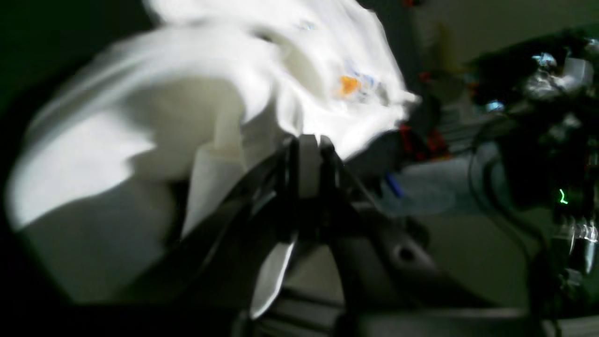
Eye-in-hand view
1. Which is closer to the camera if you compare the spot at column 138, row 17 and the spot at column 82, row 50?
the spot at column 82, row 50
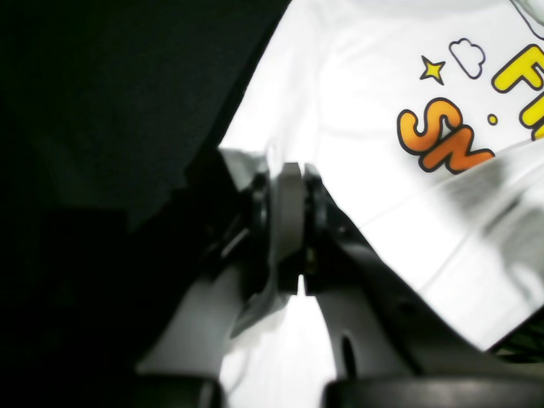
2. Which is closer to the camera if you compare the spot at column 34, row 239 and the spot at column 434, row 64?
the spot at column 34, row 239
